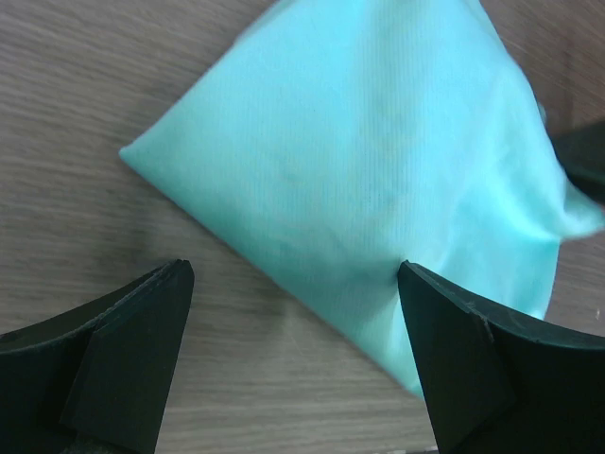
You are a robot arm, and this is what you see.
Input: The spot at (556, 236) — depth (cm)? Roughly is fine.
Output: 21 centimetres
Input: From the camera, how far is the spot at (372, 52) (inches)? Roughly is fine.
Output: 6 inches
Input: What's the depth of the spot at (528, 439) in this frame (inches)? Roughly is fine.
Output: 3 inches
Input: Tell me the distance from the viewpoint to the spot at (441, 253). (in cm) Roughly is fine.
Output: 17 centimetres
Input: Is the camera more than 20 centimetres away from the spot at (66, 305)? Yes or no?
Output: no
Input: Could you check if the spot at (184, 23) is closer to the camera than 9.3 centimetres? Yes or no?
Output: no
